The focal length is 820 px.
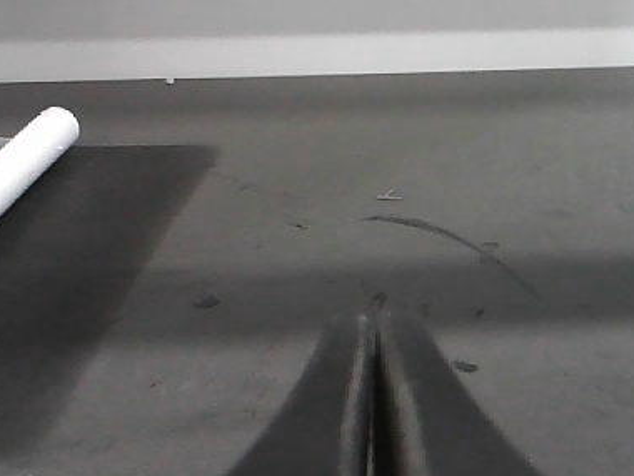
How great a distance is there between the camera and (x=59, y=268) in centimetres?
55.5

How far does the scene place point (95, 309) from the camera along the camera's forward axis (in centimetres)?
50.4

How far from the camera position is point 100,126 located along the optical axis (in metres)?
0.82

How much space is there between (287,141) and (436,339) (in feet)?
1.15

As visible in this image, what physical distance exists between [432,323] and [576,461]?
0.13 m

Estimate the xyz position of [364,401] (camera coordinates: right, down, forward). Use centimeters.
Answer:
(0.5, 1.8, 9.4)

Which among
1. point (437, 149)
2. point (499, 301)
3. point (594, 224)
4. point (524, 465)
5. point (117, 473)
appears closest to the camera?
point (524, 465)

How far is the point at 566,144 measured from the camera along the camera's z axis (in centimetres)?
73.6

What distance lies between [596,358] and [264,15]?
2.093 feet

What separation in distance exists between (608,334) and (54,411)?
11.49 inches

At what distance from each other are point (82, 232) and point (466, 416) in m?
0.54

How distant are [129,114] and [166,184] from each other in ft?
0.68

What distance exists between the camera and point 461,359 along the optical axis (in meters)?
0.44

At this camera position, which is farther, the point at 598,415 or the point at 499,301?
the point at 499,301

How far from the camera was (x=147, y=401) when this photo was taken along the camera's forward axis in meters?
0.42

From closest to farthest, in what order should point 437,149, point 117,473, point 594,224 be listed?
point 117,473 < point 594,224 < point 437,149

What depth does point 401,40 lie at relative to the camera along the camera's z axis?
3.151 ft

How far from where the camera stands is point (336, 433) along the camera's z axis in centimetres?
8.6

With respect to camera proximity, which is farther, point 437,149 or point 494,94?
point 494,94

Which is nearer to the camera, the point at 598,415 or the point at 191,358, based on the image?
the point at 598,415

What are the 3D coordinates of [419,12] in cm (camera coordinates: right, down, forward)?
(12.1, -26.6, 94.4)

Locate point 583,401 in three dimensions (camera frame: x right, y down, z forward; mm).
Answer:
(130, 80, 404)

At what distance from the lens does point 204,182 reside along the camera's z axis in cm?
68.1
